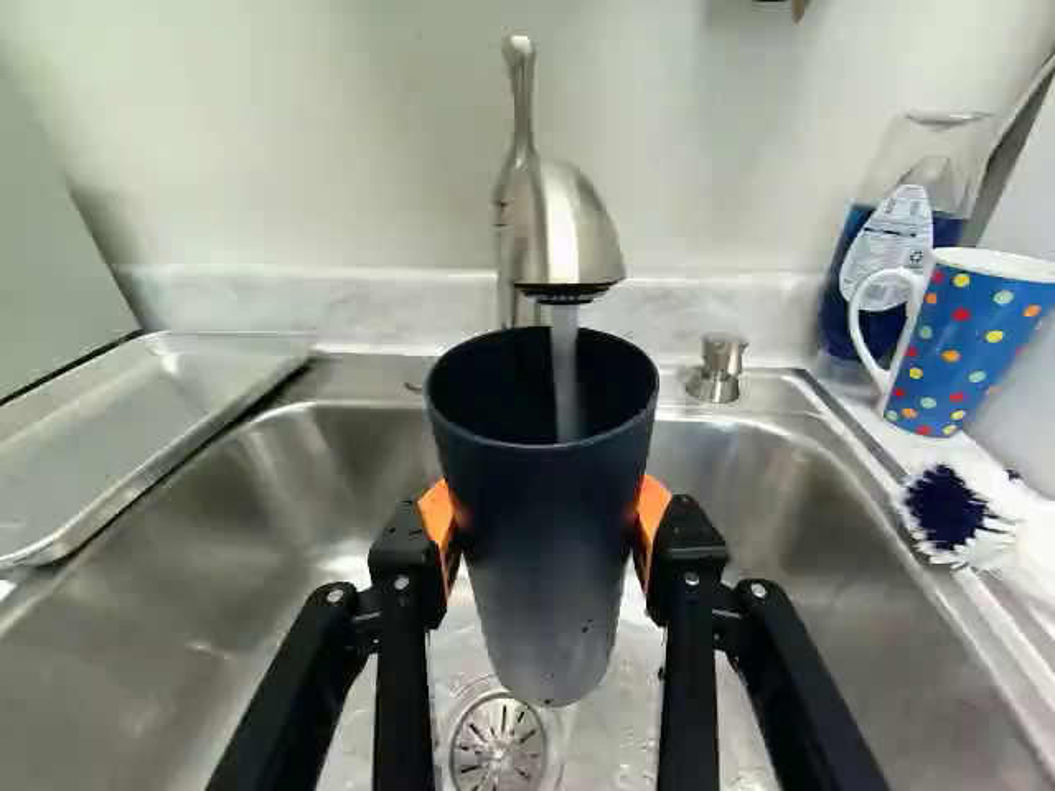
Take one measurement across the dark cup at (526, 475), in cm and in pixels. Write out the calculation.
Physical size ≈ 14.2 cm
Endpoints: (494, 665), (549, 344)
Size in pixels = √((549 - 494)² + (665 - 344)²) = 326 px
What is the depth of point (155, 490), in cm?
29.0
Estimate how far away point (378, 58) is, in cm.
36.3
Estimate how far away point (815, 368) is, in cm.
44.0
